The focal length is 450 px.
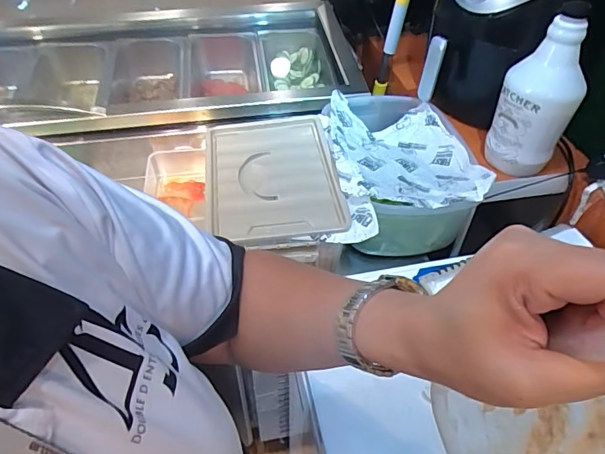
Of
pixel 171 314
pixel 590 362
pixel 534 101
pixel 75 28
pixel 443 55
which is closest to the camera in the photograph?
pixel 590 362

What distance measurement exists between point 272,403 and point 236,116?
647 millimetres

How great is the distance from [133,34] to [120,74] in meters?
0.103

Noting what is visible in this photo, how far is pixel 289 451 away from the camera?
1326mm

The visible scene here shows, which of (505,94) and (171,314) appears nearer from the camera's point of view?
(171,314)

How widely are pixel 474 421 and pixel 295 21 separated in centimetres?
107.7

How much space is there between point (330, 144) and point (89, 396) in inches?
26.28

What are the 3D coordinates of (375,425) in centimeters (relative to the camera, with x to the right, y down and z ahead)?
(9.3, 25.4, 58.0)

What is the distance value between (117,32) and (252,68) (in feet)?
1.096

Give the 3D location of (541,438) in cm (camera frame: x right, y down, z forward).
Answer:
(17.7, 15.7, 33.7)

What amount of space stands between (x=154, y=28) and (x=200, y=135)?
1.261ft

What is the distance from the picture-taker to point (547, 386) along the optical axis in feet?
0.610

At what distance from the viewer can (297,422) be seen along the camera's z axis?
3.786 feet

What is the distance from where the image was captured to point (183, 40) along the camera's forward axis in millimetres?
1123

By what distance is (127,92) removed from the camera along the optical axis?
1091 mm

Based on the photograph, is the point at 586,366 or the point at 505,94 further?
the point at 505,94

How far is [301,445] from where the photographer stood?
1342mm

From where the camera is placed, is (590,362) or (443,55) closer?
(590,362)

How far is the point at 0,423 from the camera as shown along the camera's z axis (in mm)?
179

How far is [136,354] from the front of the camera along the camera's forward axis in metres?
0.238

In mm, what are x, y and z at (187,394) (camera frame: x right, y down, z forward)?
(-65, 95, 257)

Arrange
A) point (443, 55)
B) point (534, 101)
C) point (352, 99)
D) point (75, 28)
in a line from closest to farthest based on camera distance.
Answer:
1. point (534, 101)
2. point (443, 55)
3. point (352, 99)
4. point (75, 28)

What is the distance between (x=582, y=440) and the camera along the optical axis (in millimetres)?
348
